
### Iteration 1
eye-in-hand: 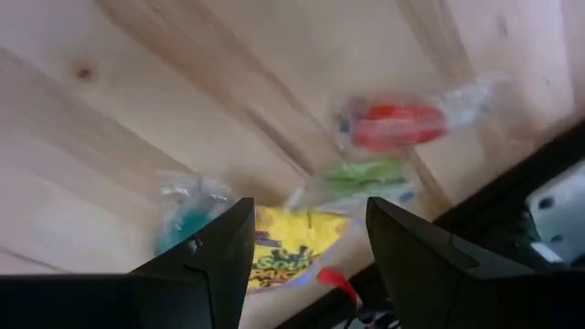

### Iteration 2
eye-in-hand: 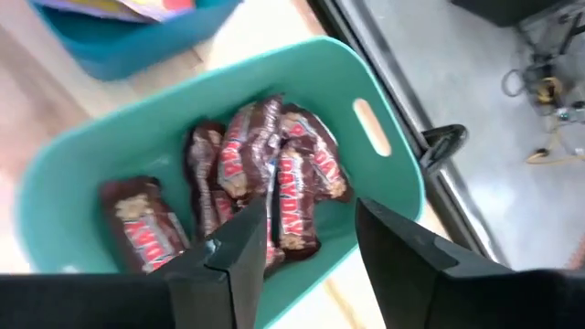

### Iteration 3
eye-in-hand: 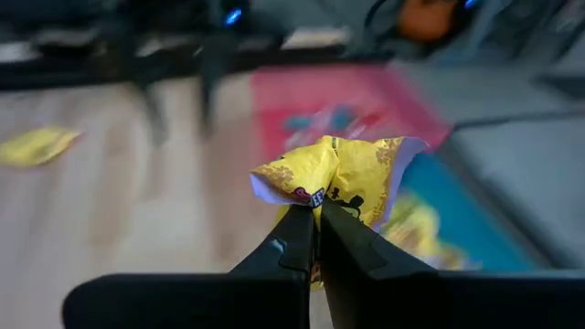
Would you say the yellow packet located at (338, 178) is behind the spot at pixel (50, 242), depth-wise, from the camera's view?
no
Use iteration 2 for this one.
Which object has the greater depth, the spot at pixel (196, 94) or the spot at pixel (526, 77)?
the spot at pixel (526, 77)
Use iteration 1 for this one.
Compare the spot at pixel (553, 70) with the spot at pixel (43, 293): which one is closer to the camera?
the spot at pixel (43, 293)
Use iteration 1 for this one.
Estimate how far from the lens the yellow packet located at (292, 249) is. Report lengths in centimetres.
about 15.8 centimeters
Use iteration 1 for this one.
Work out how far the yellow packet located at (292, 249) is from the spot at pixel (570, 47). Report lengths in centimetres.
about 17.2 centimeters
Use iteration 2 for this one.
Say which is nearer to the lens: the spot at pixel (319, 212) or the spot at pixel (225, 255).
the spot at pixel (225, 255)
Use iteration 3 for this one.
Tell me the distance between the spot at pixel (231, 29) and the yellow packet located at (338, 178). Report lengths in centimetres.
about 17.0 centimeters
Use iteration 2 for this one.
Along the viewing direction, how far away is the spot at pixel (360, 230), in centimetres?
about 10.5 centimeters
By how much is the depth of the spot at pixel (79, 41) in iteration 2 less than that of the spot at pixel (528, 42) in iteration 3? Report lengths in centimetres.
248.2 centimeters
